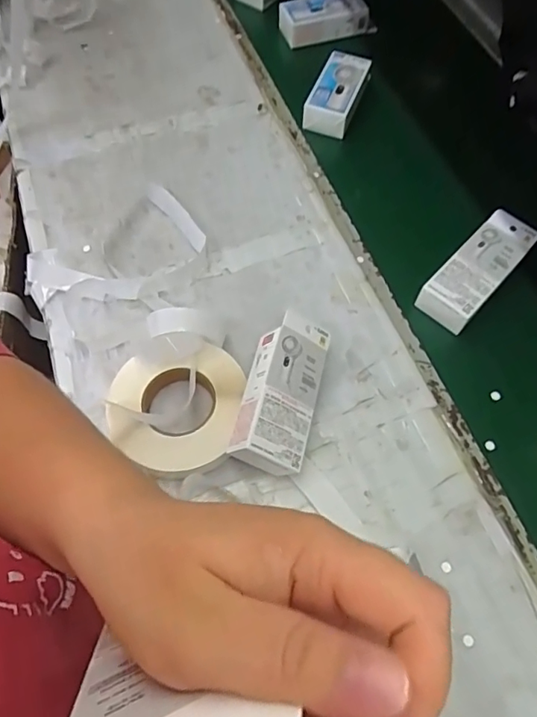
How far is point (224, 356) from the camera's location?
0.61 metres

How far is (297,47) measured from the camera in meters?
0.95

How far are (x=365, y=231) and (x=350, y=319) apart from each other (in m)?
0.16

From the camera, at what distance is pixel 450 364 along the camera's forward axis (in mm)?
654

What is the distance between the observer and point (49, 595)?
0.22 metres

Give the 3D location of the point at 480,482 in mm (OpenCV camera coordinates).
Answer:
(235, 137, 572)

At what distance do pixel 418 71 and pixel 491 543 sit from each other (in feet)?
2.90

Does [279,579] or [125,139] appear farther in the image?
[125,139]

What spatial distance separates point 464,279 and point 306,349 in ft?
0.78

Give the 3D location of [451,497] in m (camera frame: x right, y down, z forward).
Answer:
(0.199, 0.150, 0.562)

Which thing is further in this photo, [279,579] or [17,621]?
[17,621]

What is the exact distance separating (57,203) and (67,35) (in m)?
0.37

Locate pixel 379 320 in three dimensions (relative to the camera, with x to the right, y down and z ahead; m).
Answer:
(0.144, -0.049, 0.671)

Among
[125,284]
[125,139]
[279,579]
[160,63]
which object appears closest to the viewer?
[279,579]

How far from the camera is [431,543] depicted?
0.54 metres

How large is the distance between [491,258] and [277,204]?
0.30 m

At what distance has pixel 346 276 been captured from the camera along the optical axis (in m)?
0.70

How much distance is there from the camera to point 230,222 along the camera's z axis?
0.74 metres

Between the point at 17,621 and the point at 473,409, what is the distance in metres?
0.55

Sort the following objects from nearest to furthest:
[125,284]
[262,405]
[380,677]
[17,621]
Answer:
[380,677], [17,621], [262,405], [125,284]

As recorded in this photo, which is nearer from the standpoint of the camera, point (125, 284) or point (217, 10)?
point (125, 284)

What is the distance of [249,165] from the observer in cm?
79.7

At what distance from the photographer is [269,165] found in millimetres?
798
